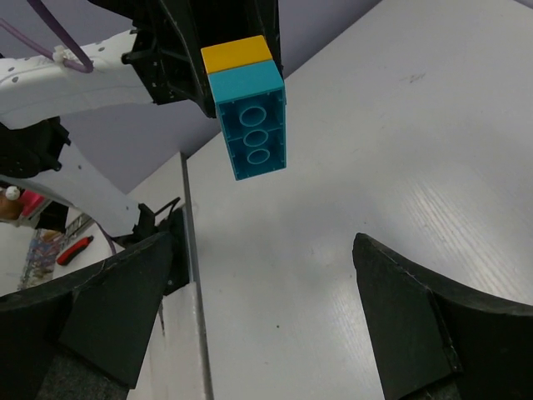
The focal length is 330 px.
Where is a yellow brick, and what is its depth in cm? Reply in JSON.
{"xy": [245, 52], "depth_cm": 15.2}
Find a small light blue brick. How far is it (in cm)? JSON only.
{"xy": [248, 93], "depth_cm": 13.7}
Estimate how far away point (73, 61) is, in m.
0.322
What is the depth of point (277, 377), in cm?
45.7
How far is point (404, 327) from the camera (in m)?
0.090
